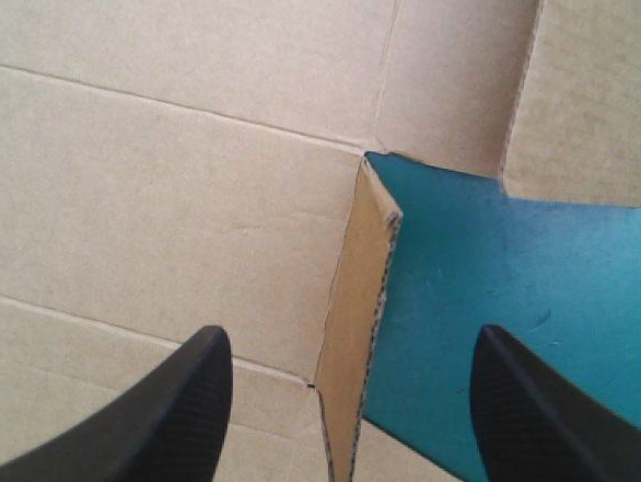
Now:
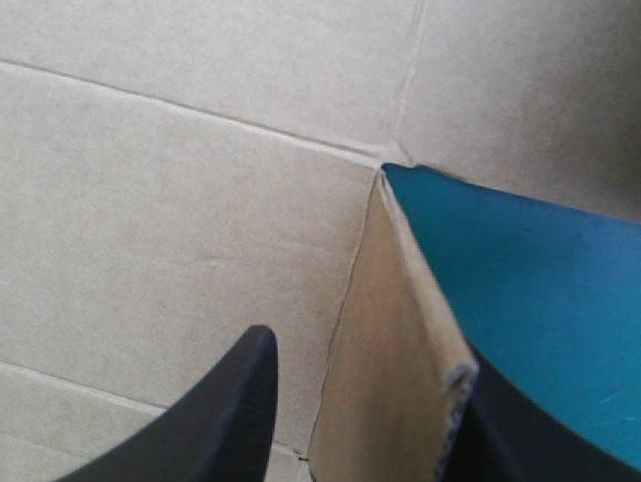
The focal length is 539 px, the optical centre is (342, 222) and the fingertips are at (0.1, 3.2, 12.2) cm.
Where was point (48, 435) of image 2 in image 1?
[112, 378]
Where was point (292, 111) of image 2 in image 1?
[302, 117]
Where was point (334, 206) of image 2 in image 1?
[332, 184]
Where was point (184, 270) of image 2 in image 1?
[223, 237]
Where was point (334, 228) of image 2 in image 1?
[332, 201]
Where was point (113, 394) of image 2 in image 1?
[165, 340]
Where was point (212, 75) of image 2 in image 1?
[246, 93]
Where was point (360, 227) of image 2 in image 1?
[350, 199]
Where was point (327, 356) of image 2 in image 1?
[328, 300]
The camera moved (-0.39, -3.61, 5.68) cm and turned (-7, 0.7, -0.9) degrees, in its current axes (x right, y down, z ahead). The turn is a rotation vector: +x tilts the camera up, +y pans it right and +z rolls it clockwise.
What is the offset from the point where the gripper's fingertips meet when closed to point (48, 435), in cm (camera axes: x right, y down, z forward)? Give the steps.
Match in image 1: (112, 378)
Lens distortion: small
Without the rotation = (112, 378) rotated by (7, -0.7, 0.9) degrees = (109, 306)
Shift in y = 306 − 435 = -129 px
Pixels from centre = 306 − 222 = 84 px
Depth = (focal length × move down − pixels from centre × move ahead) / shift = (539 × (-3.61) − 84 × 5.68) / (-129) = (-1945.79 − 477.12) / (-129) = -2422.91 / (-129) = 18.8 cm
Right of the camera ≈ -10.1 cm
Down from the camera ≈ 7.3 cm
Offset = (right, down, depth) − fingertips = (-10.1, 7.3, 18.8) − (0.1, 3.2, 12.2) = (-10.2, 4.1, 6.6) cm
Between the fingers? no
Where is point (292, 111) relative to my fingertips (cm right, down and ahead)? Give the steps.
Match in image 1: (302, 117)
Lens distortion: small
Without the rotation = (302, 117) rotated by (7, -0.7, 0.9) degrees = (296, 46)
Shift in y = 46 − 111 = -65 px
Pixels from centre = 46 − 222 = -176 px
Depth = (focal length × move down − pixels from centre × move ahead) / shift = (539 × (-3.61) − (-176) × 5.68) / (-65) = (-1945.79 − (-999.68)) / (-65) = -946.11 / (-65) = 14.6 cm
Right of the camera = (x − centre x) × depth / focal length = (292 − 342) × 14.6 / 539 = -1.4 cm
Down from the camera = (y − centre y) × depth / focal length = (111 − 222) × 14.6 / 539 = -3.0 cm
Offset = (right, down, depth) − fingertips = (-1.4, -3.0, 14.6) − (0.1, 3.2, 12.2) = (-1.5, -6.2, 2.4) cm
Between the fingers? no
